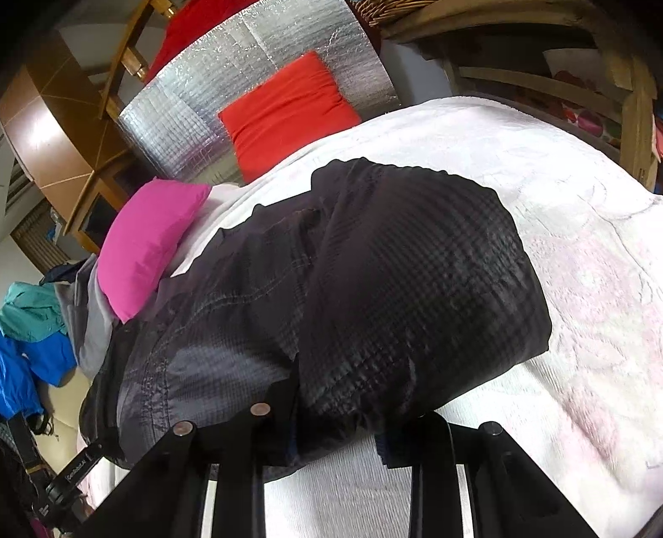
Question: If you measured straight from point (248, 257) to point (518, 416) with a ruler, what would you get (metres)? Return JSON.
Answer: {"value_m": 0.21}

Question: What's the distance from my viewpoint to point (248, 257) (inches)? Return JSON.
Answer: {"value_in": 8}

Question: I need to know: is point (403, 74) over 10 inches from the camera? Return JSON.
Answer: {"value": true}

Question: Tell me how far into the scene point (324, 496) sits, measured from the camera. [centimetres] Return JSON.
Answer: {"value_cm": 11}

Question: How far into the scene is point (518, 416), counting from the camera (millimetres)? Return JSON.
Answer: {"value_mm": 93}

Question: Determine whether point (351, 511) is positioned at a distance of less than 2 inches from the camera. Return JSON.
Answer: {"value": false}

